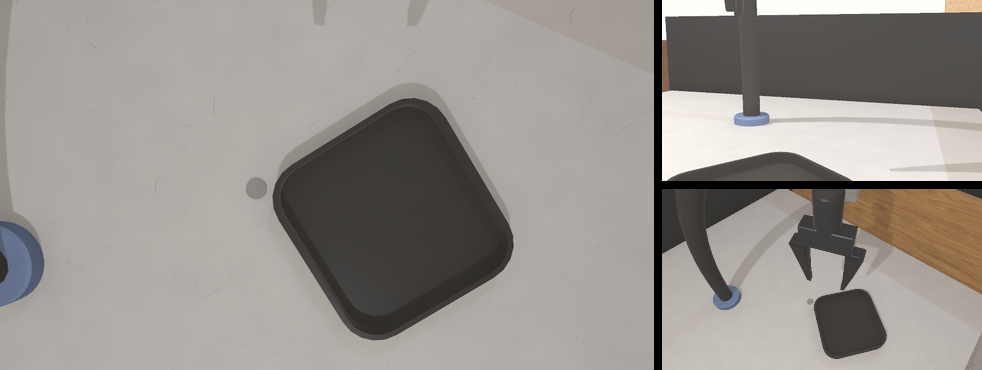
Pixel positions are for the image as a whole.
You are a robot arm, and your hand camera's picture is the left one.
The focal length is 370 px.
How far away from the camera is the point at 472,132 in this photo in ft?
1.290

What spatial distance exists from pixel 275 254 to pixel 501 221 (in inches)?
9.46

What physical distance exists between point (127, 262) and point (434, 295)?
339 millimetres

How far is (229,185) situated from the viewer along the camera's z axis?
0.399 m

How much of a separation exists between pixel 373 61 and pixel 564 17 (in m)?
0.203

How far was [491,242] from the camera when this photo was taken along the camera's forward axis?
0.398 m

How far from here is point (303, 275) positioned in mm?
405

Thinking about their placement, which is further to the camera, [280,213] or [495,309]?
[495,309]

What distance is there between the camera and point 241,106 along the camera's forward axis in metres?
0.394

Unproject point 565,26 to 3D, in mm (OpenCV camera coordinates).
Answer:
(249, -166, 385)

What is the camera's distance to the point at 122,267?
15.98 inches

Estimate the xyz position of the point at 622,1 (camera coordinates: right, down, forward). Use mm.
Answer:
(307, -191, 383)

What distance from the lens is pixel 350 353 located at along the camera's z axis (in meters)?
0.410

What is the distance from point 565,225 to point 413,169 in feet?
0.578

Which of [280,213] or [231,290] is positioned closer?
[280,213]

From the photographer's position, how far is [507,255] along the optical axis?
0.381m
